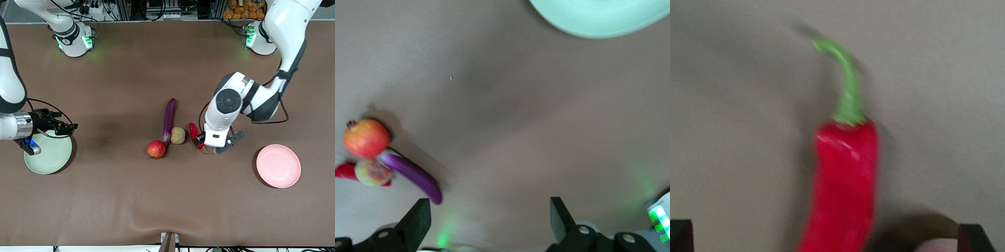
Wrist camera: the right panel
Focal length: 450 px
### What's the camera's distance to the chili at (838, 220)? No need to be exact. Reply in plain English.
Maybe 25 cm.

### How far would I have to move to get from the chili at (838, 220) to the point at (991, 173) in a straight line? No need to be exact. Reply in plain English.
The distance is about 10 cm.

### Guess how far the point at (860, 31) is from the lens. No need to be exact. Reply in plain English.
It's about 26 cm away.

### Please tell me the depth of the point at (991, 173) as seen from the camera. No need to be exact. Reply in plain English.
The camera is 28 cm from the point at (991, 173).

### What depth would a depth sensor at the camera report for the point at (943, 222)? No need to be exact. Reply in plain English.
Maybe 29 cm.

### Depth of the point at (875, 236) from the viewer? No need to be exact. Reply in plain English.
Estimated at 29 cm.

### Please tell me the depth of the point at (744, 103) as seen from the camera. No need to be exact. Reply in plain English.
Its depth is about 27 cm.

